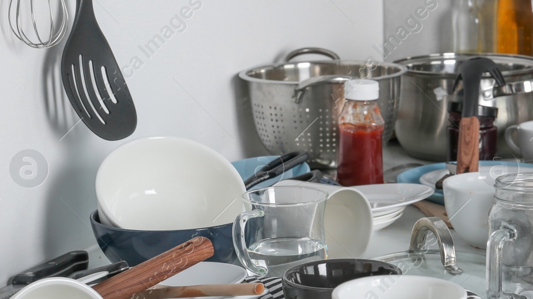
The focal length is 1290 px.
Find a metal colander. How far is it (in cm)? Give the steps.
Location: (314, 100)
Opposite edges: (252, 114), (399, 85)
Size in pixels = √((399 - 252)² + (114 - 85)²) = 150 px
True size ≈ 19.3 cm
Distance from the camera = focal length × true size / size in pixels = 1290 × 19.3 / 150 = 166.0 cm
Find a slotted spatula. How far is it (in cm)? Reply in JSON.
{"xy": [85, 34], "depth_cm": 138.6}
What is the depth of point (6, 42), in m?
1.332
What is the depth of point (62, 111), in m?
1.403
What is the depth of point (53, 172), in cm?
139.5
